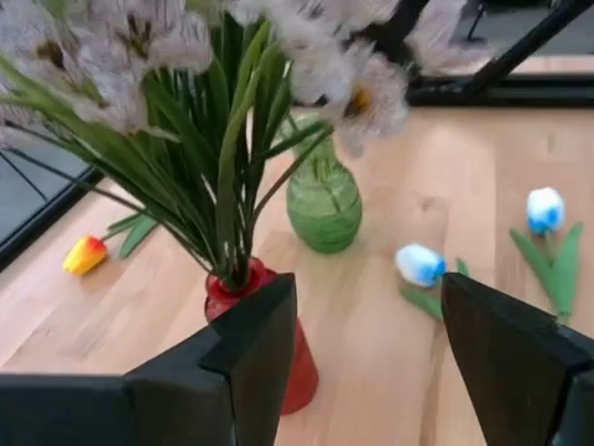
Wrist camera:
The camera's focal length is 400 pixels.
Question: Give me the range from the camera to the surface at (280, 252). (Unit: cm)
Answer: 43.1 cm

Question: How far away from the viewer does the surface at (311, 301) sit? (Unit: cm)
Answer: 37.4 cm

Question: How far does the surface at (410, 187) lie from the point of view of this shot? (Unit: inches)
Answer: 18.3 in

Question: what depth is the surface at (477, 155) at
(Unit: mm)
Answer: 484 mm

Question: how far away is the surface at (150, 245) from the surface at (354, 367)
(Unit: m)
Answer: 0.285 m

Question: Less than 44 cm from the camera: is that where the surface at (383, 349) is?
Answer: yes

